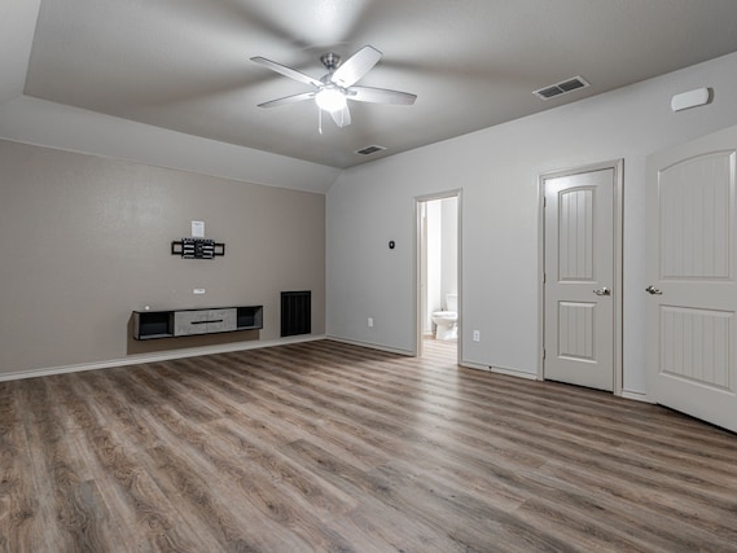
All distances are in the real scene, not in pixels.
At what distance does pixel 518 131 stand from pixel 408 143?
1350 mm

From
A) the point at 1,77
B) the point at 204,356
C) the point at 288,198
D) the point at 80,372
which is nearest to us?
the point at 1,77

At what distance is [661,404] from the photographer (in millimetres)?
3474

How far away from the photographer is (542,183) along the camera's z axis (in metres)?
4.28

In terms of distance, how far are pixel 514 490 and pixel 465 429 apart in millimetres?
833

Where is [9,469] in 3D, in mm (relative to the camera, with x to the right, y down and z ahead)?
(-2047, 1100, 2257)

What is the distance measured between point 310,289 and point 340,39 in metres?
4.42

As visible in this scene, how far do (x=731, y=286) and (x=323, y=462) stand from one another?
3.01 m

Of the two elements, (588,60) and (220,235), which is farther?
(220,235)

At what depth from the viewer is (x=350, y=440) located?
2.73 m

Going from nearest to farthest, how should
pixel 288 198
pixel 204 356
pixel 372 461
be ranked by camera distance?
pixel 372 461 → pixel 204 356 → pixel 288 198

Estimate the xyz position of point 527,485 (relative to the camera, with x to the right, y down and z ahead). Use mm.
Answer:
(839, 1102, 2187)

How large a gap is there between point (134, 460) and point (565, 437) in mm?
2785

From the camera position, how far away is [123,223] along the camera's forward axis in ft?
15.9

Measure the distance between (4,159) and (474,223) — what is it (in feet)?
16.7

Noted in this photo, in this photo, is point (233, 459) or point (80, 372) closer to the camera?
point (233, 459)

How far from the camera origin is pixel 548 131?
13.9 ft

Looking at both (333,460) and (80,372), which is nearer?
(333,460)

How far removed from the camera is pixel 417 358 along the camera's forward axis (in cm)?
541

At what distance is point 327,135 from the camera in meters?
4.88

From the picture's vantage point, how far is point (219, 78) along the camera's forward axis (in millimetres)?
3386

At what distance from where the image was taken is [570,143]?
4.08 m

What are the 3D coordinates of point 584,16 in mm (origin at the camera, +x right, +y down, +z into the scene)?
(1369, -1652, 2636)
